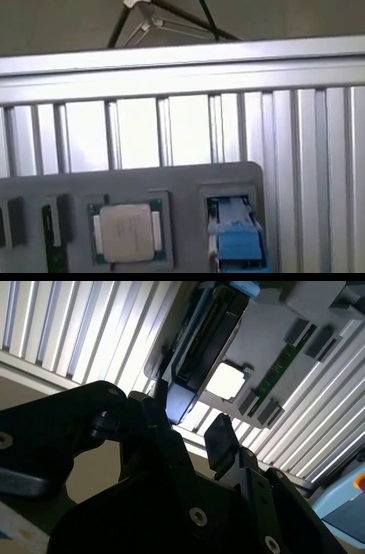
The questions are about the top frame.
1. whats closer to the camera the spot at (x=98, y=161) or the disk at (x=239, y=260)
The disk at (x=239, y=260)
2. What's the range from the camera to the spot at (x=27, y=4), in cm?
118 cm
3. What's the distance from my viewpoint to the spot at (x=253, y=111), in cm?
32 cm
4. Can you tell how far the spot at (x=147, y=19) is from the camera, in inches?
38 in
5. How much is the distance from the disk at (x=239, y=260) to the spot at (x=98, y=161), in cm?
18 cm
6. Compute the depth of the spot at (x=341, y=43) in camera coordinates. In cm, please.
32 cm
